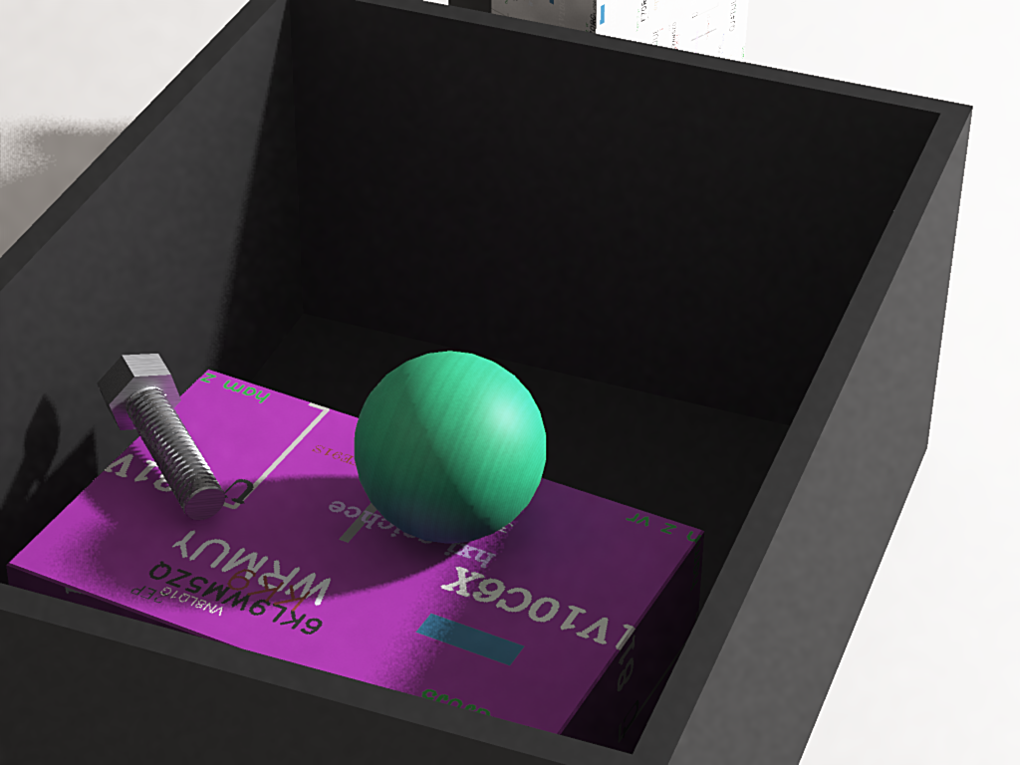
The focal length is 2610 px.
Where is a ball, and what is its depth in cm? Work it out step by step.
Location: (449, 447)
Opposite edges: (450, 351), (450, 543)
Size in pixels = 543 - 351 = 192 px
True size ~ 6.6 cm
Depth = focal length * true size / size in pixels = 2610 * 6.6 / 192 = 89.7 cm
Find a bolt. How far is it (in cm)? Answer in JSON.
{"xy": [161, 429], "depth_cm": 93.9}
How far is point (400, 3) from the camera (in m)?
1.088
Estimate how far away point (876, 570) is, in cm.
105.6
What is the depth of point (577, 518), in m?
0.930
